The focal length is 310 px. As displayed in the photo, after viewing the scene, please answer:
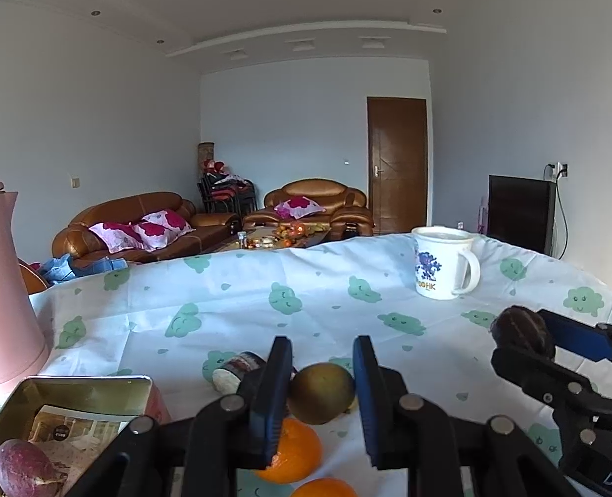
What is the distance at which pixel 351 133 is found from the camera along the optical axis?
414.4 centimetres

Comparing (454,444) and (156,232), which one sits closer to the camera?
(454,444)

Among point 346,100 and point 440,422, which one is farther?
point 346,100

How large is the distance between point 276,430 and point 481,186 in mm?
2965

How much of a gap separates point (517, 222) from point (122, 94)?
12.676 ft

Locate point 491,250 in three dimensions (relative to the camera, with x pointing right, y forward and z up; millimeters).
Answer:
(347, 494, 1)

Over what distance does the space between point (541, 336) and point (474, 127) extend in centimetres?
304.6

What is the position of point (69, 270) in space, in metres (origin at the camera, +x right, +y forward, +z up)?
(-1.041, 1.028, -0.072)

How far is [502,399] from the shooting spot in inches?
7.89

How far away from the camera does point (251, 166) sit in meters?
4.437

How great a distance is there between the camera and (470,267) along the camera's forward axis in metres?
0.372

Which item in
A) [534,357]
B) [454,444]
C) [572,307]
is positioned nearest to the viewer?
[454,444]

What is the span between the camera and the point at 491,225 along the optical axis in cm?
179.5

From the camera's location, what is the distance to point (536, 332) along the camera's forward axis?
117 millimetres

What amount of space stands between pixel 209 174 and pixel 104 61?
7.459ft

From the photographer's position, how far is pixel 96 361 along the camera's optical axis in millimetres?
268

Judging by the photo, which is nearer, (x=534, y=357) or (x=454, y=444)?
(x=454, y=444)

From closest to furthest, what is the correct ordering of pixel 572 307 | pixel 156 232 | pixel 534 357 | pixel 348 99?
pixel 534 357
pixel 572 307
pixel 156 232
pixel 348 99

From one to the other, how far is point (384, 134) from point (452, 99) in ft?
4.157

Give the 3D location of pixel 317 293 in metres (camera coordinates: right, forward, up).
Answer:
(0.017, 0.450, -0.068)

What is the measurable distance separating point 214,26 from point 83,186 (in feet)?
7.832

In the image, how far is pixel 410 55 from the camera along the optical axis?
3.635 metres

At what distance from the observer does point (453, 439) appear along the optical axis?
5.7 centimetres
